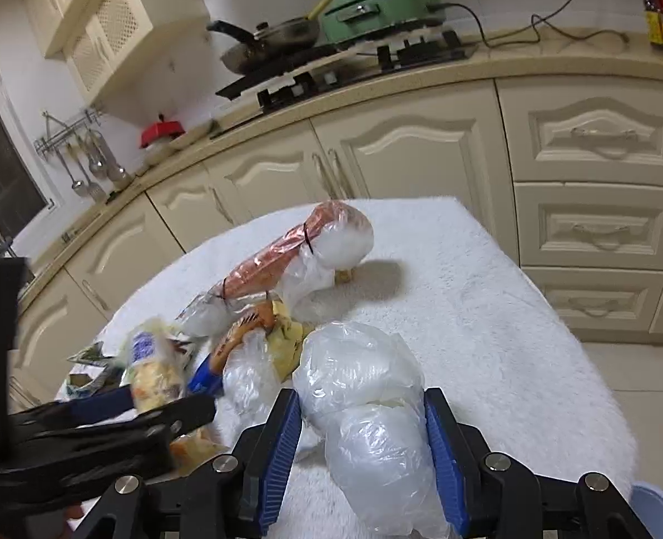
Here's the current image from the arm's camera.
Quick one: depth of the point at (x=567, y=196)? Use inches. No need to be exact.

22

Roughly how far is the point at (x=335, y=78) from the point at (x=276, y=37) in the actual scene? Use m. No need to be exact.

0.25

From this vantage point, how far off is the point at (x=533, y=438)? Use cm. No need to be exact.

11

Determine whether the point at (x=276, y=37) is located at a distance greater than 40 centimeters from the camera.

yes

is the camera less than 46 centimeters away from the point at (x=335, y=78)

no

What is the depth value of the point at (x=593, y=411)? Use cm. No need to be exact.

11

